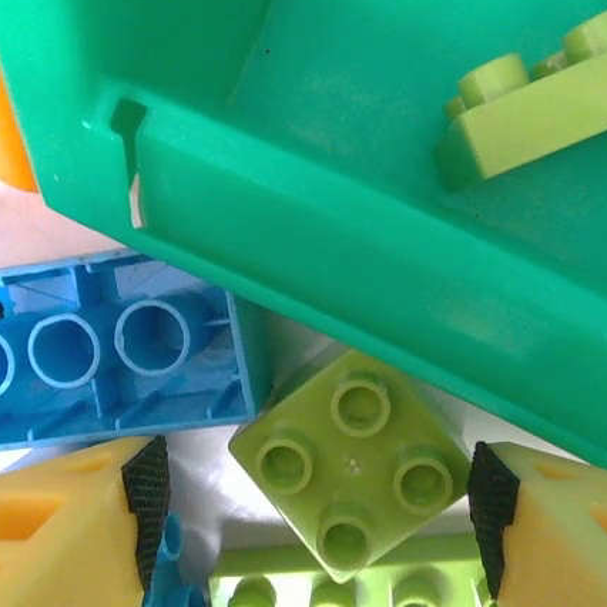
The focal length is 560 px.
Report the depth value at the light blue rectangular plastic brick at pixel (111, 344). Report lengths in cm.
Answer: 10.0
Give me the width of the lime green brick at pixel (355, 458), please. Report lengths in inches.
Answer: 1.2
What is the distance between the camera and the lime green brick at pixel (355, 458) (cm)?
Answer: 9.5
